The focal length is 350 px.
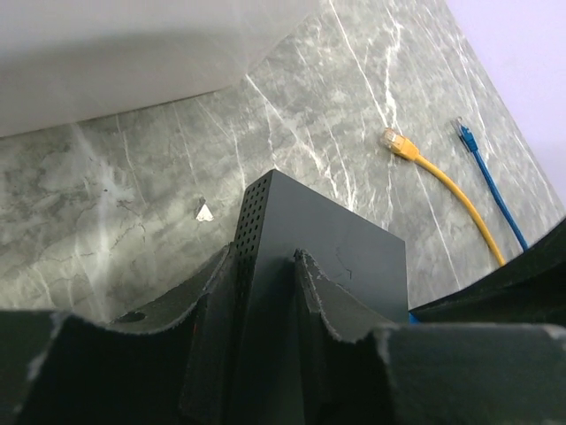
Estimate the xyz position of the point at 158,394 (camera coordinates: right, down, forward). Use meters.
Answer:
(-0.022, 0.032, 0.061)

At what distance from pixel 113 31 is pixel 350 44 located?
0.27 meters

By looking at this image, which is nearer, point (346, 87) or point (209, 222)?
point (209, 222)

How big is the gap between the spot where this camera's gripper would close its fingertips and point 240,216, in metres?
0.03

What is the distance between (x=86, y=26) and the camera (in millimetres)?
81

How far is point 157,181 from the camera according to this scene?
6.06 inches

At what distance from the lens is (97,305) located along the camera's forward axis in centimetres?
12.4

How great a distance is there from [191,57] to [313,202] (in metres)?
0.08

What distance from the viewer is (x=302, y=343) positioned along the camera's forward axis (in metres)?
0.12

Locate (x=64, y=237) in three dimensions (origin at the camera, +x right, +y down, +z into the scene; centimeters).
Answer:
(-7.9, 0.8, 12.5)

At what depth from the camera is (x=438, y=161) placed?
0.34 meters

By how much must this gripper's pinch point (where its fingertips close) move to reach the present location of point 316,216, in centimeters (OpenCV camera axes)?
(2.2, -1.7, 1.8)

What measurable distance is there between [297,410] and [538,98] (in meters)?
0.65

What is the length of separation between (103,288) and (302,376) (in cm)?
8.1

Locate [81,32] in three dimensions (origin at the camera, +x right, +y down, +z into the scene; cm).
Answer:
(-4.8, -4.4, 8.3)

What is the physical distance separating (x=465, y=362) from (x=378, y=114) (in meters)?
0.29

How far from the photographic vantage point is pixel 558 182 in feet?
1.91

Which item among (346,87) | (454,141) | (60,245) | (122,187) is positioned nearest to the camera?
(60,245)

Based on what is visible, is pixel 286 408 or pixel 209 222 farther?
pixel 209 222

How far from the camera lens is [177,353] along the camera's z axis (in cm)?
6.7

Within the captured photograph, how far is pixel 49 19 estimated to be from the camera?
0.07m

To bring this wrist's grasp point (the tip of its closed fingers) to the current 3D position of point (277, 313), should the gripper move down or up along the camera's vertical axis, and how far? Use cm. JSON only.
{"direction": "down", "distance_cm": 2.1}

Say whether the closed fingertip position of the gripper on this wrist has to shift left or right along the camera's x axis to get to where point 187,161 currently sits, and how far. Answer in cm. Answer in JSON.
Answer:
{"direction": "left", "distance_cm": 3.9}

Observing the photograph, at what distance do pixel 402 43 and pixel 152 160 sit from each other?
1.133 feet

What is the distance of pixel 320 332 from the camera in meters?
0.07

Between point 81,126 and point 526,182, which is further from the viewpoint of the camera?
point 526,182

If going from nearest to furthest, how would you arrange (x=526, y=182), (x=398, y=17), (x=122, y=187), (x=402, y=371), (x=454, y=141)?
(x=402, y=371) < (x=122, y=187) < (x=454, y=141) < (x=398, y=17) < (x=526, y=182)
